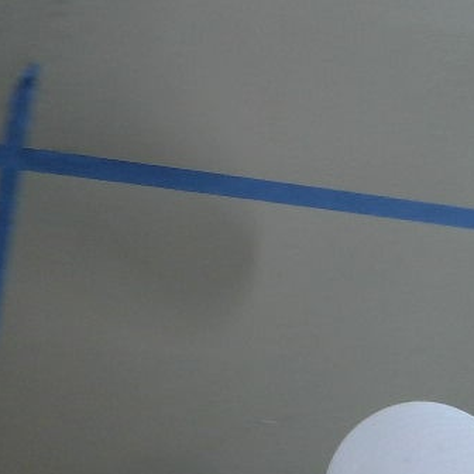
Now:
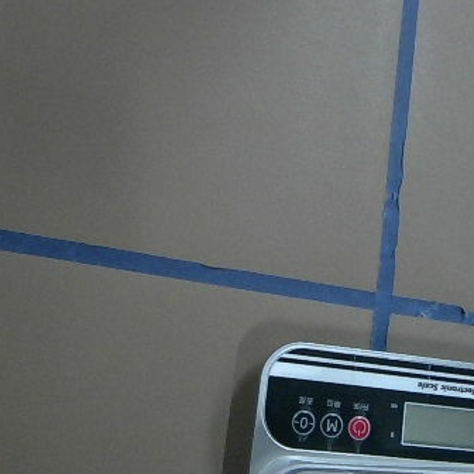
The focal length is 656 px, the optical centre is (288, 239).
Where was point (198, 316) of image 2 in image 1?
out of view
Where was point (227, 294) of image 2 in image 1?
out of view
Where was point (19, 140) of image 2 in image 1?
[452, 111]
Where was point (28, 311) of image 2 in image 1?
[467, 279]
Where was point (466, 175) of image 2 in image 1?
out of view
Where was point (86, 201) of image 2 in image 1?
out of view
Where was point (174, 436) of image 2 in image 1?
out of view
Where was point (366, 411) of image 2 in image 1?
out of view
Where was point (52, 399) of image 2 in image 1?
out of view
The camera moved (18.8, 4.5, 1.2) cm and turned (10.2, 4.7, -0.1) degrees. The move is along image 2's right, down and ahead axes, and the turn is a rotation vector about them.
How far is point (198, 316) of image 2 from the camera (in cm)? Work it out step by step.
In image 1: out of view, so can't triangulate
Depth by eye ~ 33.7 cm
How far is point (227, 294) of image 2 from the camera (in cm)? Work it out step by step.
In image 1: out of view, so can't triangulate
Depth by eye ~ 34.3 cm
